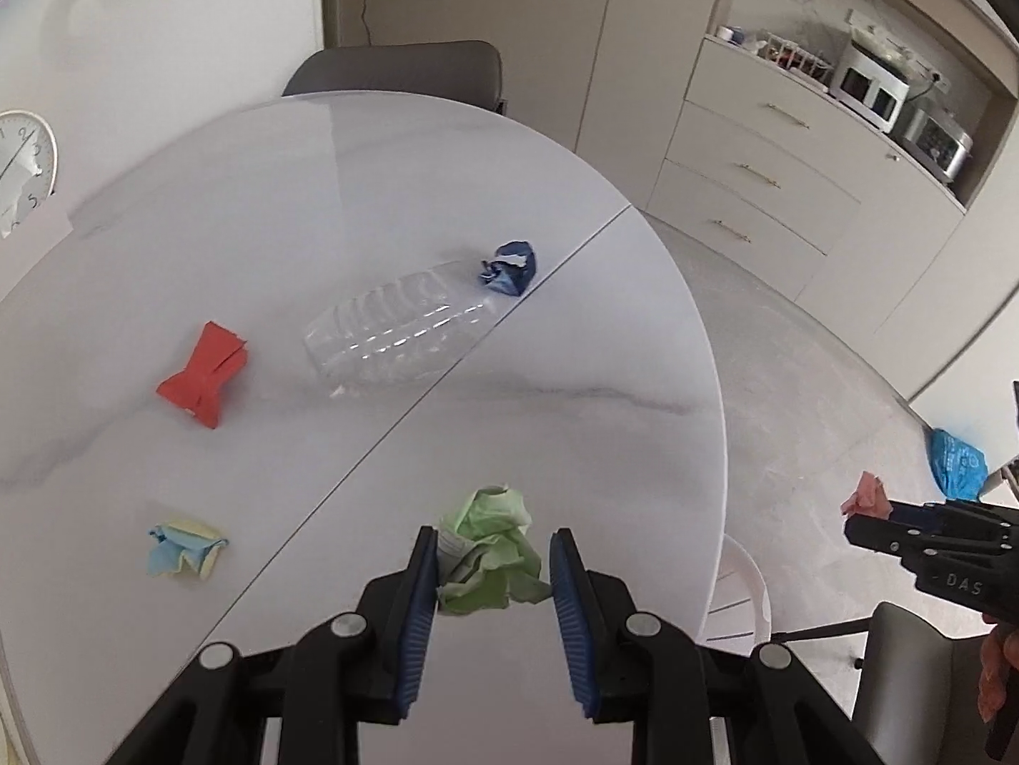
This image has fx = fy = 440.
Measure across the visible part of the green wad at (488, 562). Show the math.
Physical size ≈ 3.5 cm
Edges: (476, 490), (496, 609)
Apparent size = √((496 − 476)² + (609 − 490)²) = 121 px
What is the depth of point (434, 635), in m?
0.219
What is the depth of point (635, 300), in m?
0.359
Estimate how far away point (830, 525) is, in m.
1.093
